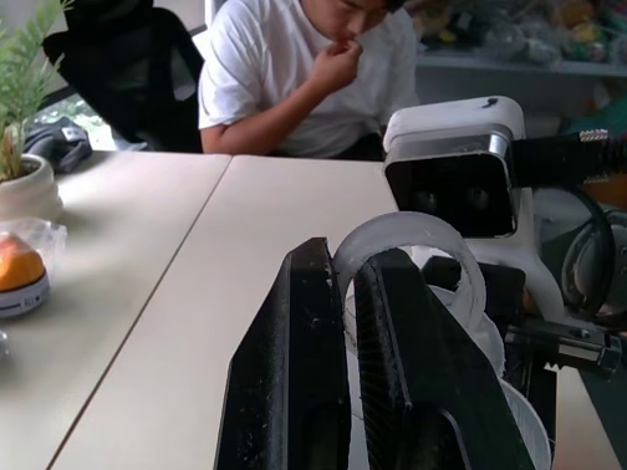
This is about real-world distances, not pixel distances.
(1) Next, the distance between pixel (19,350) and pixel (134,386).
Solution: roughly 114 millimeters
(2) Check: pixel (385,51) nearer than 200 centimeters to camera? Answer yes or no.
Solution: yes
